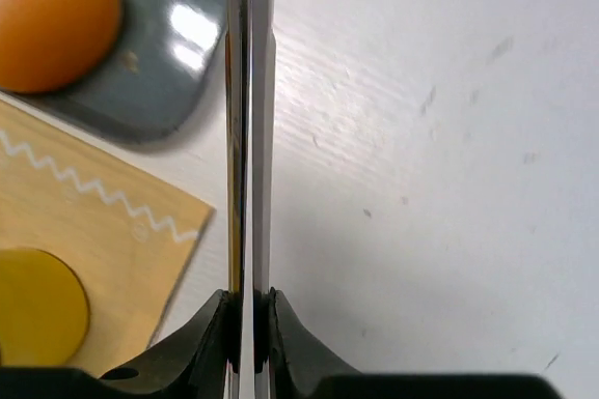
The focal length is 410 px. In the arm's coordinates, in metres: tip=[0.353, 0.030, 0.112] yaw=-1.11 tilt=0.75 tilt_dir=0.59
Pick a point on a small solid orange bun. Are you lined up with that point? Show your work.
Small solid orange bun: pixel (28, 46)
Spot straight below the gripper: (276, 258)
Error right in the image ≈ -0.119 m
Error up in the image ≈ 0.109 m
Image right, in the arm's axes = (cos(yaw), sin(yaw)) = (cos(-1.11), sin(-1.11)) = (0.445, -0.896)
Image up, in the arm's axes = (-sin(yaw), cos(yaw)) = (0.896, 0.445)
Move = error right × image right + error up × image up = -0.119 × (0.445, -0.896) + 0.109 × (0.896, 0.445) = (0.045, 0.155) m
Goal = tip + move = (0.353, 0.030) + (0.045, 0.155) = (0.398, 0.185) m
Distance to move = √(0.045² + 0.155²) = 0.161 m
Lined up (within 0.02 m)? 0.161 ≥ 0.02, so no
